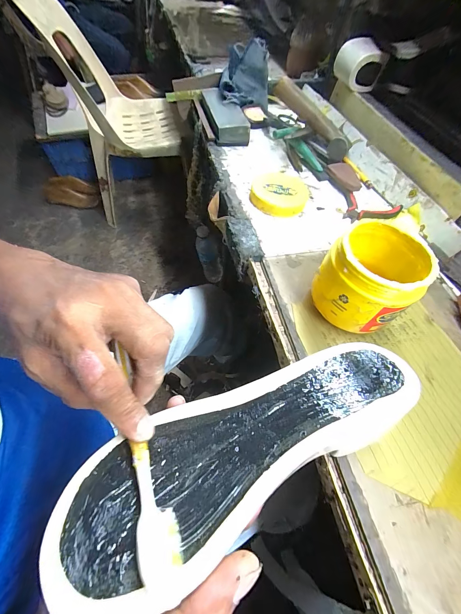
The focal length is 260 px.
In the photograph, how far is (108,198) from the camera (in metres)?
1.29

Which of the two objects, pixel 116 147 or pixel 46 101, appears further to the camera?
pixel 46 101

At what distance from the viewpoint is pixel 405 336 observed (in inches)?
11.92

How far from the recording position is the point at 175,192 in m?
1.40

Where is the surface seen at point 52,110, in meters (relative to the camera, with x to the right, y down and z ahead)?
(-0.956, -1.057, 1.423)

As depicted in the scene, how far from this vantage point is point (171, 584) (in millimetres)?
134

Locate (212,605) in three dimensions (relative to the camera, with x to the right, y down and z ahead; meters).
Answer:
(-0.009, 0.147, 0.130)

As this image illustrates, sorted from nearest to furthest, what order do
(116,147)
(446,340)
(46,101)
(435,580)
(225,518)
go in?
(225,518) → (435,580) → (446,340) → (116,147) → (46,101)

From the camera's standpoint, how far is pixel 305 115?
1.556 ft

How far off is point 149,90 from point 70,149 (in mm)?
521

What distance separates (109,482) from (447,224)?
0.50 m

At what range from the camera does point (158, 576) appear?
0.13 m

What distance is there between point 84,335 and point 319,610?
0.38 metres

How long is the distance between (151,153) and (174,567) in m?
1.24

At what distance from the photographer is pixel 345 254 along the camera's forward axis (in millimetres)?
241

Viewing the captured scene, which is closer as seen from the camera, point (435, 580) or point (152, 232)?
point (435, 580)

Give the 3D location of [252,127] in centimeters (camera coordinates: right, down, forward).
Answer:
(4.6, -37.8, 55.9)

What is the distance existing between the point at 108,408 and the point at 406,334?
313mm

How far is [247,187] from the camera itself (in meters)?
0.45

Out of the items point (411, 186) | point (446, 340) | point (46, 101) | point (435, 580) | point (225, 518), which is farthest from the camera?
point (46, 101)

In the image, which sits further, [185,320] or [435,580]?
[185,320]

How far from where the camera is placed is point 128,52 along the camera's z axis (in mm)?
1743

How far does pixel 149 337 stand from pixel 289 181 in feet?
1.28
